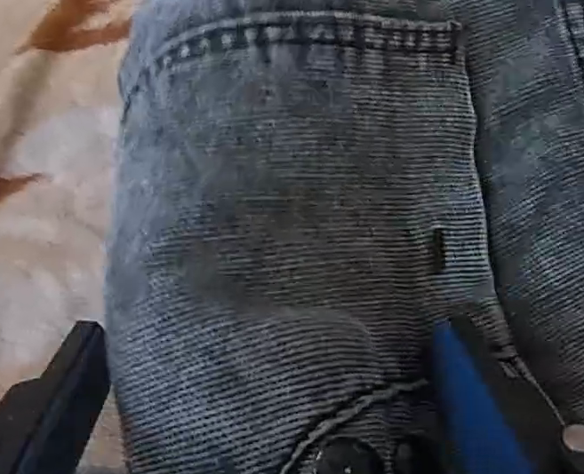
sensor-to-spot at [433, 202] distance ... 11.6 cm.
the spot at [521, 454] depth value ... 6.9 cm.
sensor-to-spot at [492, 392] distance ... 8.2 cm.
